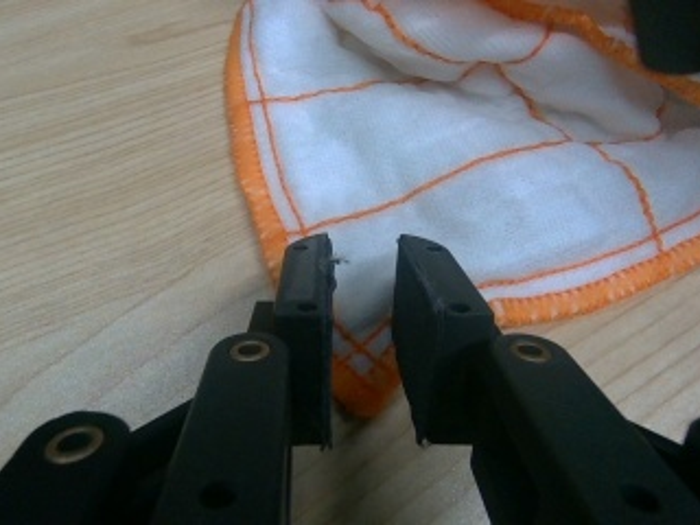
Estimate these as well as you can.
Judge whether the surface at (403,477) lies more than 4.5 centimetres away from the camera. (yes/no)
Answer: Yes
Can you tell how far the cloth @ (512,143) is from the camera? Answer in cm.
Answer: About 12.6 centimetres from the camera.
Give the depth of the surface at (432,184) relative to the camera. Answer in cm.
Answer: About 11.5 centimetres.
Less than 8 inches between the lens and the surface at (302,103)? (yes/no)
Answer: Yes
